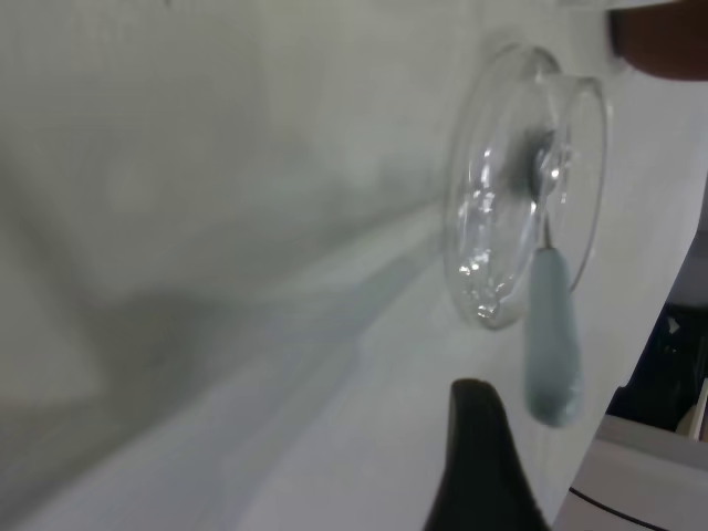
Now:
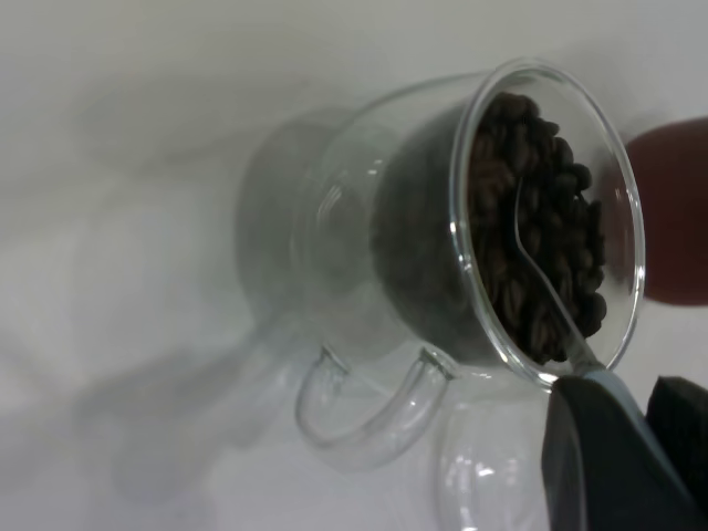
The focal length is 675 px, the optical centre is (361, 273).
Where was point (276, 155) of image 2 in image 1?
out of view
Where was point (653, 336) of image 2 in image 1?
[608, 111]
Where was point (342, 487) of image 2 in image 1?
[357, 106]
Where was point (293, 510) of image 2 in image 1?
[301, 103]
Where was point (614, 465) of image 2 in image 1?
on the gripper
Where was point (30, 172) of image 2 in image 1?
out of view
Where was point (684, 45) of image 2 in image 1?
out of view
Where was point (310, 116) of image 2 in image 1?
out of view
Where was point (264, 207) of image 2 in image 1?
out of view
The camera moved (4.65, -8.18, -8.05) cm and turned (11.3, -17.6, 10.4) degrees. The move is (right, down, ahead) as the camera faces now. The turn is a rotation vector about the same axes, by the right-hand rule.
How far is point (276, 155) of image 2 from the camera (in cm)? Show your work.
Same point in image 1: out of view, so can't triangulate
Depth: about 21.5 cm
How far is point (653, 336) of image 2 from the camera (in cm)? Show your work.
Same point in image 1: (608, 111)
Lens distortion: small
Corrected for the turn = (608, 111) rotated by (-11.3, 17.6, -10.4) degrees = (838, 164)
Parallax in x = 838 - 653 = 185 px
Pixels from centre = 838 - 361 = 477 px
Depth = (focal length * move right - pixels from centre * move ahead) / parallax = (675 * 4.65 - 477 * (-8.05)) / 185 = (3138.75 - (-3839.85)) / 185 = 6978.6 / 185 = 37.7 cm
